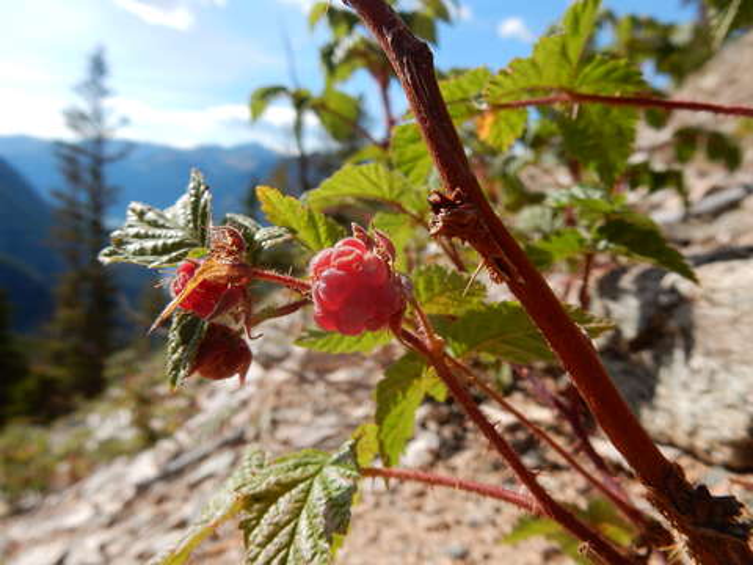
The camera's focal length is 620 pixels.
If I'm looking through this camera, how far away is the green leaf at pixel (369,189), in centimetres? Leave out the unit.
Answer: 12.0
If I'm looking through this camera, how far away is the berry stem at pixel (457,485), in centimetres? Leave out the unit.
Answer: 9.6
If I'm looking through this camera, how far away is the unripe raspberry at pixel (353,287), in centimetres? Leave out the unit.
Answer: 6.7
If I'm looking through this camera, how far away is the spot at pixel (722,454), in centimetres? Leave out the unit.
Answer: 14.4
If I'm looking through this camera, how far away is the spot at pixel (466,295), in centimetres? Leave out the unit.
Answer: 9.3
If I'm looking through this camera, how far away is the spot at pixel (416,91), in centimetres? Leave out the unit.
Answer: 6.5
